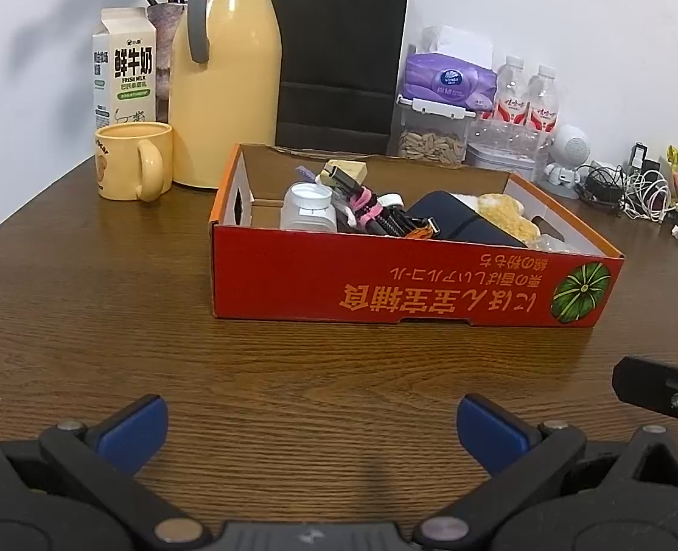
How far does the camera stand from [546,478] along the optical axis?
73 millimetres

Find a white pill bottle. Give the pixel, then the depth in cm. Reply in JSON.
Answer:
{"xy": [308, 208], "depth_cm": 32.4}

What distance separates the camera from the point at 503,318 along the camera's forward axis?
0.337 meters

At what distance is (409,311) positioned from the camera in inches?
12.60

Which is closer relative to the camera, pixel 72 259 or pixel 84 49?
pixel 72 259

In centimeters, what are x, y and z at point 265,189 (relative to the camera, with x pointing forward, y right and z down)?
(49.1, -8.0, -9.6)

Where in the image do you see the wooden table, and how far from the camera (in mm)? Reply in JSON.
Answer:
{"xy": [72, 318], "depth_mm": 282}

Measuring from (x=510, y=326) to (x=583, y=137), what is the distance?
572mm

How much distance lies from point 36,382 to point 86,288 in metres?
0.110

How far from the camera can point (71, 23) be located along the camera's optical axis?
2.008 ft

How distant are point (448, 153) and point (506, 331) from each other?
0.387 m

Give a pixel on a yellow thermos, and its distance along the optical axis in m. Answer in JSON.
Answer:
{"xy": [224, 62], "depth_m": 0.459}

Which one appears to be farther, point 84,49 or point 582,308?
point 84,49

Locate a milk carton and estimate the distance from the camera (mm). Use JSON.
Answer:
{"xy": [124, 68], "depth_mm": 515}

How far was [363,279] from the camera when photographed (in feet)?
0.984

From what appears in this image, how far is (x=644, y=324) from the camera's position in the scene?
0.381 m

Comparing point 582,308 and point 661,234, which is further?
point 661,234

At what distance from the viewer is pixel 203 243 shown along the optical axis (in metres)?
0.403

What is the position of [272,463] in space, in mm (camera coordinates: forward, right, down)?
(208, -32, 92)

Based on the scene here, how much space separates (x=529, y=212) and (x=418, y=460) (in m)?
0.347

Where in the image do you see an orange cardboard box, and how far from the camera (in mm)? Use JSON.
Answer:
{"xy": [377, 287], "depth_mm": 306}

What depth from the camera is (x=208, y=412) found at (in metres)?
0.231

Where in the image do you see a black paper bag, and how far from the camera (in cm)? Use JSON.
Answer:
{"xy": [341, 56], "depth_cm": 59.9}
